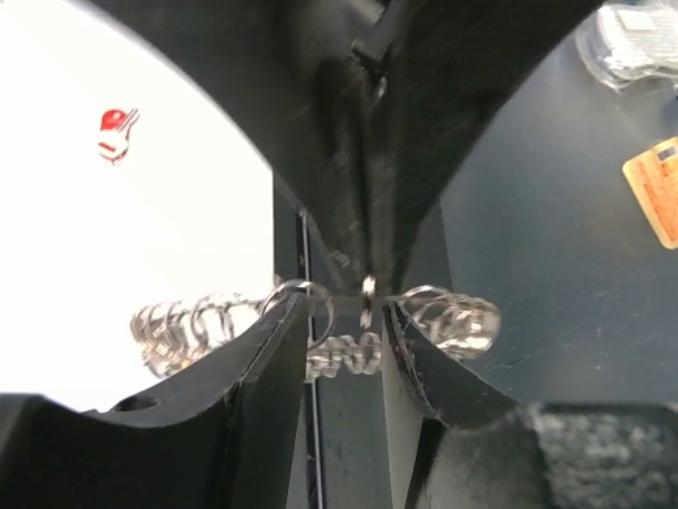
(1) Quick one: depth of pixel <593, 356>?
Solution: about 49 cm
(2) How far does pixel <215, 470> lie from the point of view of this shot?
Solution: about 6 cm
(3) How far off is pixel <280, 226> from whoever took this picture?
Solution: about 45 cm
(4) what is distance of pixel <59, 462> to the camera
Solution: about 4 cm
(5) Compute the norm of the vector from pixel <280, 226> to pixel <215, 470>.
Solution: about 40 cm
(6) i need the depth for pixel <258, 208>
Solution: about 45 cm
